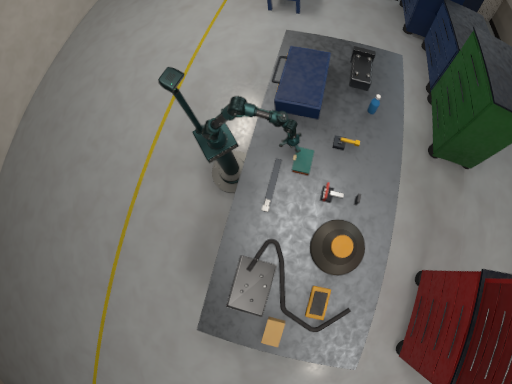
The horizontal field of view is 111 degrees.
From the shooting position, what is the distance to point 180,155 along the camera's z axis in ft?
9.950

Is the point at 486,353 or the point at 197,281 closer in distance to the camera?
the point at 486,353

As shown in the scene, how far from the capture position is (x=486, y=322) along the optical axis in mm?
1113

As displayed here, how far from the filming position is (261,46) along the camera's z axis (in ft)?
10.928

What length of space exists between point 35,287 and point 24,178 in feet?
6.160

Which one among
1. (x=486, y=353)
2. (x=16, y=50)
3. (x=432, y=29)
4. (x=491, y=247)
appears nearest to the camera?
(x=486, y=353)

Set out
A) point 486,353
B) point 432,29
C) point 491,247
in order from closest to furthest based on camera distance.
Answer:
point 486,353, point 491,247, point 432,29

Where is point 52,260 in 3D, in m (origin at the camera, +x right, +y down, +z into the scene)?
(-2.898, 0.976, 2.907)

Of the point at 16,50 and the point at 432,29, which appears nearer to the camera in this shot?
the point at 432,29

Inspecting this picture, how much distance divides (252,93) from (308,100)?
4.710ft

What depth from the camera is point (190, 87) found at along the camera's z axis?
3278mm

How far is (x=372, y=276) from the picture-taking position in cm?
167.4

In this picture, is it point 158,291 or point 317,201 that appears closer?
point 317,201

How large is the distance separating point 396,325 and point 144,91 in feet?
14.220

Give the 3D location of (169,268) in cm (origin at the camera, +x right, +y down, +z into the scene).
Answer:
(-94.7, 83.7, 271.3)

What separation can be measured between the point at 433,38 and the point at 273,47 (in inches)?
90.18

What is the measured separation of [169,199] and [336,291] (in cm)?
206.1

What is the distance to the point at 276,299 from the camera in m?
1.717

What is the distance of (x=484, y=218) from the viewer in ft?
7.879

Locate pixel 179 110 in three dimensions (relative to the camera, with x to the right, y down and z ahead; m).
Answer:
(-0.984, -1.048, 3.201)

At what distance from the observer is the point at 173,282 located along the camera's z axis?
2670 millimetres

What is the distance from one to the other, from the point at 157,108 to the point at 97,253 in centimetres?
204.5

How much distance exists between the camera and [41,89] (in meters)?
3.867
